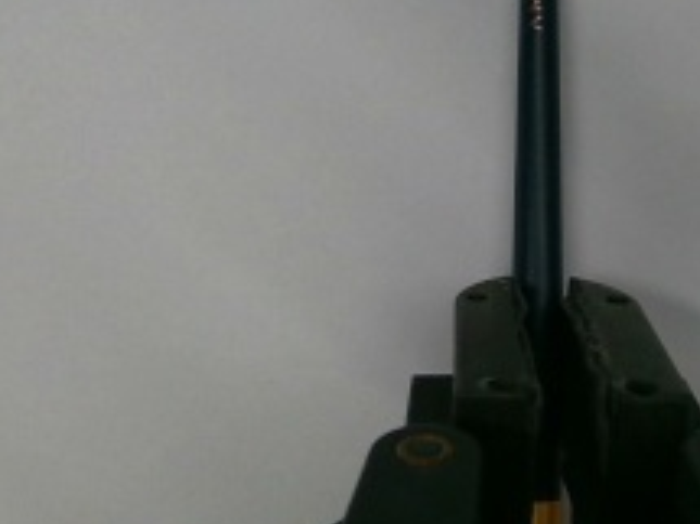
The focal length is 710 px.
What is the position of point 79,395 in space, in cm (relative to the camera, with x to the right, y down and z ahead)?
(-4.2, 2.1, 12.1)

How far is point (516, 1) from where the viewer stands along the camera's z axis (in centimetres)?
11.4

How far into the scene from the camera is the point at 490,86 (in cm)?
11.3

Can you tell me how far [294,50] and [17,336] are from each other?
65 millimetres

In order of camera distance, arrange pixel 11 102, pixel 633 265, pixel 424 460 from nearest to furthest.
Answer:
pixel 424 460 < pixel 633 265 < pixel 11 102

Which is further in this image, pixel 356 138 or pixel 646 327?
pixel 356 138

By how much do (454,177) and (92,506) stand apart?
0.077 meters

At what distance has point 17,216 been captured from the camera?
0.127 m

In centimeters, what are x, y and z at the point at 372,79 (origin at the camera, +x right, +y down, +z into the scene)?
(0.4, -3.0, 11.7)

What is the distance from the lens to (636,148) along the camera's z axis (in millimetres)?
107

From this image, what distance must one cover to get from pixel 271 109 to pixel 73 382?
0.178ft

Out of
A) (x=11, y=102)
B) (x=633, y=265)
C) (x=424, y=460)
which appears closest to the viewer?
(x=424, y=460)

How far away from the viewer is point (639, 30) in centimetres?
10.9

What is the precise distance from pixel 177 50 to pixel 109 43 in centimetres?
1.2

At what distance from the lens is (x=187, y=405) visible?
117 millimetres

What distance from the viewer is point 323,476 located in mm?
111

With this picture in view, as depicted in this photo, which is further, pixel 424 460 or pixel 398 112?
pixel 398 112

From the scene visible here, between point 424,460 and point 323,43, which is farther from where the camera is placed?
point 323,43

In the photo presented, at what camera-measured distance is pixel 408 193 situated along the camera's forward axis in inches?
4.47

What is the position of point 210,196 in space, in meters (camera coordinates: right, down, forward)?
(-0.022, -0.010, 0.120)

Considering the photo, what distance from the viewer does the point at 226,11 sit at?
0.406 ft

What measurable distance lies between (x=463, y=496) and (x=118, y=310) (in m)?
0.078

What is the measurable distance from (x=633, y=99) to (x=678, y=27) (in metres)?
0.014
